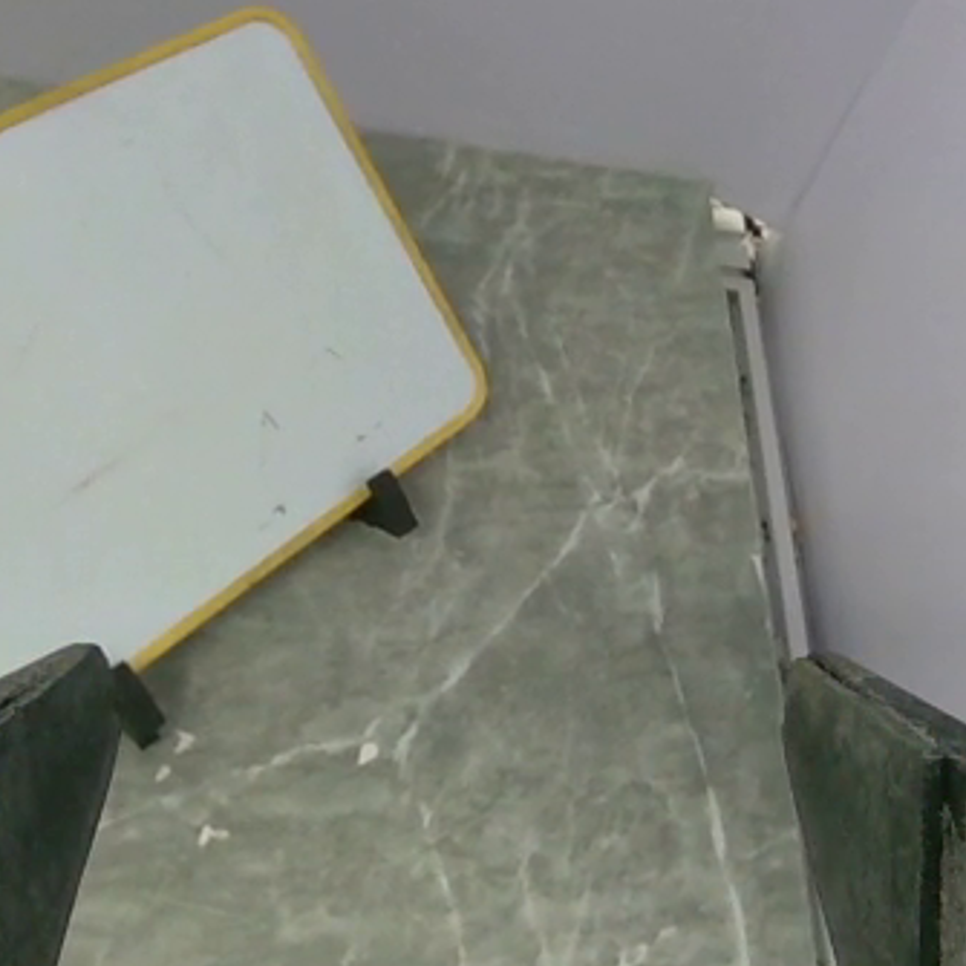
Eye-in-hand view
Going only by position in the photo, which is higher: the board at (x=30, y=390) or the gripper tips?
the board at (x=30, y=390)
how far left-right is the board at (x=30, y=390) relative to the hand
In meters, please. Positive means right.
-0.178
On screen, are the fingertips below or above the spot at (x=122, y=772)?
above
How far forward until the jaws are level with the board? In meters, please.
0.241
